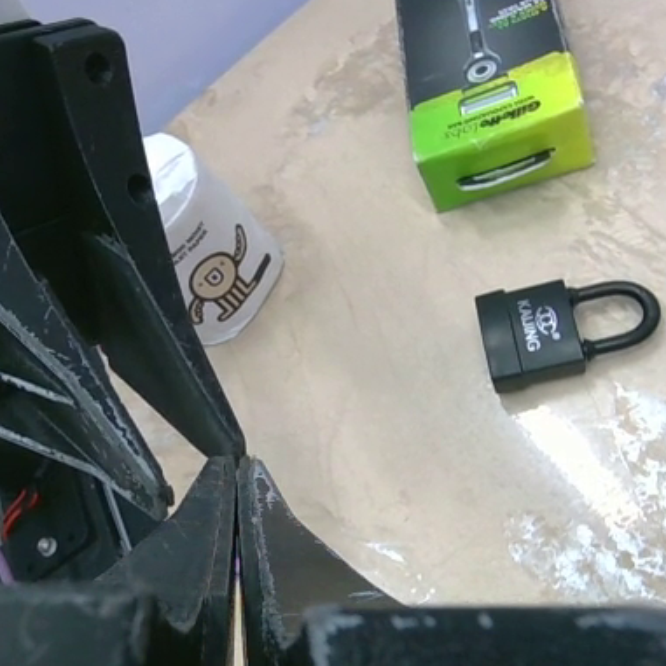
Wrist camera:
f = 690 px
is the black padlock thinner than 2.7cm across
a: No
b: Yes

a: No

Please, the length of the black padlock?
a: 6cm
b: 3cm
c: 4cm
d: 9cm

d: 9cm

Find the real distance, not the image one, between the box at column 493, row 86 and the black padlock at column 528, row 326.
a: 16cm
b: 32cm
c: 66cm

a: 16cm

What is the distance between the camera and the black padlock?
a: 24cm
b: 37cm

b: 37cm

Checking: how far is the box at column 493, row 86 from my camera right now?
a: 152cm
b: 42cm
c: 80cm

b: 42cm

